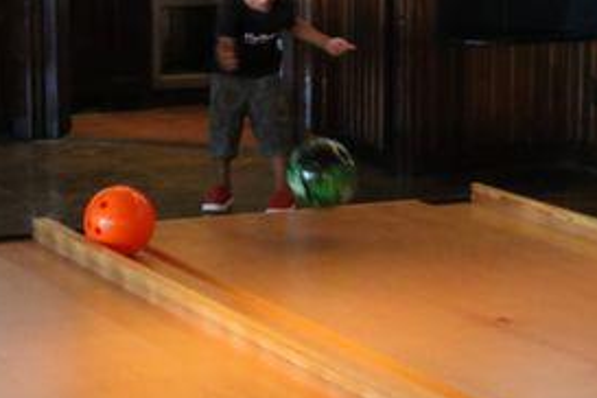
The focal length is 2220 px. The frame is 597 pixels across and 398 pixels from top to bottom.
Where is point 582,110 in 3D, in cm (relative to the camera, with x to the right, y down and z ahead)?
(120, -37, 934)

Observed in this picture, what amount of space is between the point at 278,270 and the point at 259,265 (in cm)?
7

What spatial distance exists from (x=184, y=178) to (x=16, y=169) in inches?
29.9

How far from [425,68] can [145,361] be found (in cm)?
453

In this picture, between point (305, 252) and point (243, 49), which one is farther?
point (243, 49)

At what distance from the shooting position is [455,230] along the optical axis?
6.11m

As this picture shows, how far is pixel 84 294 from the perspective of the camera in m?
5.34

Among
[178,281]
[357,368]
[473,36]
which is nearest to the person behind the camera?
[357,368]

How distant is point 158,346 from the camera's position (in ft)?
15.7

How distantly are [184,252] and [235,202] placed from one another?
266cm

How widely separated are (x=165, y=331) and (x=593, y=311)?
0.99m

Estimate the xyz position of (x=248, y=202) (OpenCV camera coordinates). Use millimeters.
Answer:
(-191, 13, 8450)

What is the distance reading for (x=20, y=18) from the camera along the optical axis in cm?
1012

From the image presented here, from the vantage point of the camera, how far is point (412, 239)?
19.6ft

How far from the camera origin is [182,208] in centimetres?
830

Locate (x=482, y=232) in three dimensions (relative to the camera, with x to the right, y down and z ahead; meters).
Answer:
(0.50, 0.09, 6.08)

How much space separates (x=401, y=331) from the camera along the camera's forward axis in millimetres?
4907

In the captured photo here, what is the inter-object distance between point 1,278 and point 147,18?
18.6 ft

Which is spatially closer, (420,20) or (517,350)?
(517,350)

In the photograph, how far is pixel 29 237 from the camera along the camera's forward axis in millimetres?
6204

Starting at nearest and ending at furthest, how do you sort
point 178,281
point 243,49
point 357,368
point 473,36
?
1. point 357,368
2. point 178,281
3. point 243,49
4. point 473,36

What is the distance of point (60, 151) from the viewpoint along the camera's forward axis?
9.73 m
